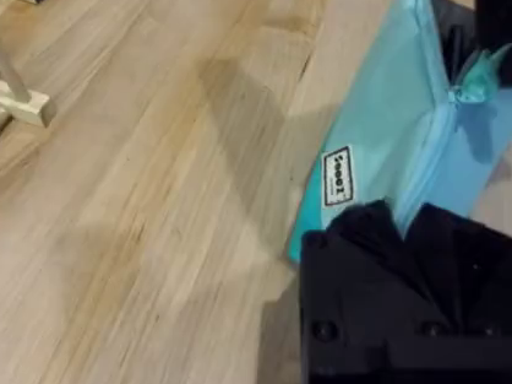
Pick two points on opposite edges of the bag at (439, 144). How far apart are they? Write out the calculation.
Actual span ≈ 9.1 cm
Edge pixels: (346, 98), (491, 170)
Span in the image = √((491 - 346)² + (170 - 98)²) = 162 px
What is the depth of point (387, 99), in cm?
21.6
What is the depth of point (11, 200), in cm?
25.8
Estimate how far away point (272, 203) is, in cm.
27.8
